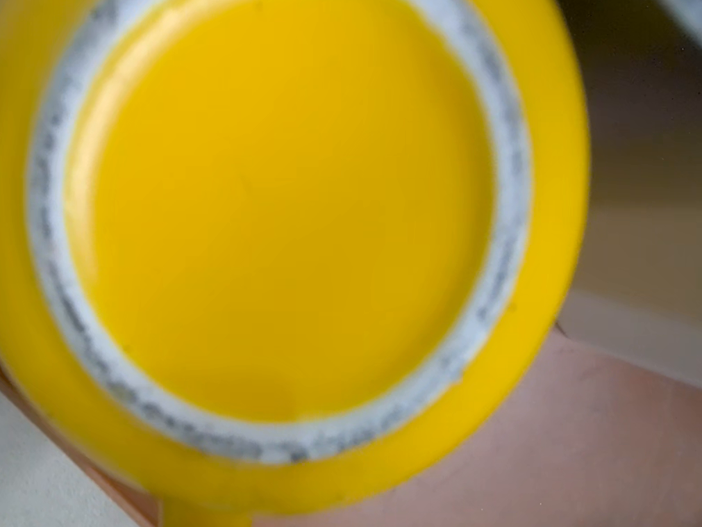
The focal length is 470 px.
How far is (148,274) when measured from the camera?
47 millimetres

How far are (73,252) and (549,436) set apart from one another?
0.588 feet

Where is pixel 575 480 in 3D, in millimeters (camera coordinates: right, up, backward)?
(76, -73, -190)

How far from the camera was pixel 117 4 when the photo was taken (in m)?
0.042

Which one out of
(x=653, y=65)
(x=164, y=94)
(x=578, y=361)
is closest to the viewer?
(x=164, y=94)

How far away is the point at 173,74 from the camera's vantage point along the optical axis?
45 millimetres

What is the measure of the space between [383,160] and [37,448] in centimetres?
15.5

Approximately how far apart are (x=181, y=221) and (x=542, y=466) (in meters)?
0.176

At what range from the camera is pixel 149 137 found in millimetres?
46

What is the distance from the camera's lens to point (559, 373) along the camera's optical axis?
0.596ft

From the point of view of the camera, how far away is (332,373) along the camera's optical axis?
54mm

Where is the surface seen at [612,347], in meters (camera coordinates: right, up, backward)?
(0.072, -0.023, -0.159)

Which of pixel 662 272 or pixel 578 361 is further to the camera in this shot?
pixel 578 361

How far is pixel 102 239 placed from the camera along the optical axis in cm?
4.5

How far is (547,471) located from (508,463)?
0.048 feet

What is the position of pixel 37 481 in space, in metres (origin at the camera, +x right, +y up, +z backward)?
(-0.108, -0.071, -0.138)

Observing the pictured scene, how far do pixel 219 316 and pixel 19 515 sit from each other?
156mm

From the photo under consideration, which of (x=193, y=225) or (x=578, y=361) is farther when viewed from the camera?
(x=578, y=361)

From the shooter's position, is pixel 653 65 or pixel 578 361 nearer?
pixel 653 65

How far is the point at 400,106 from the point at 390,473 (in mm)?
41

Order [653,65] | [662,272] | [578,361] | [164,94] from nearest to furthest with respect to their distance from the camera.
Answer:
[164,94]
[653,65]
[662,272]
[578,361]

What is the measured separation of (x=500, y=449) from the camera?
180 millimetres

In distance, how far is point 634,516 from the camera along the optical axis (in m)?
0.198
